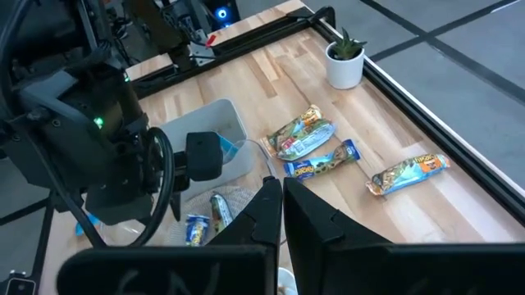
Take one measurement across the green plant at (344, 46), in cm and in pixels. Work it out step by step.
Actual size ≈ 4.9 cm
Edge pixels: (336, 42), (358, 54)
Apparent size = √((358 − 336)² + (54 − 42)²) = 25 px
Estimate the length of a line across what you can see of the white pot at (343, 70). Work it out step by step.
Actual size ≈ 7.1 cm
Edge pixels: (326, 65), (362, 65)
Apparent size = 362 − 326 = 36 px
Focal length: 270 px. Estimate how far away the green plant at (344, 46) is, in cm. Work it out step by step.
Depth = focal length × actual size / apparent size = 270 × 4.9 / 25 = 52.9 cm
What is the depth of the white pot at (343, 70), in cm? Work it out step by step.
Depth = focal length × actual size / apparent size = 270 × 7.1 / 36 = 53.2 cm
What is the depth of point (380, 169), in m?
0.444
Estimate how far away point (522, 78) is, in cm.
148.9
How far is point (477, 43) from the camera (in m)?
1.730
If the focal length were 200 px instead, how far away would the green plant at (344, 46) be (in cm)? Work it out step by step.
Depth = focal length × actual size / apparent size = 200 × 4.9 / 25 = 39.2 cm
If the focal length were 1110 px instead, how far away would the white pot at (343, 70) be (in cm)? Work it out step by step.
Depth = focal length × actual size / apparent size = 1110 × 7.1 / 36 = 218.9 cm
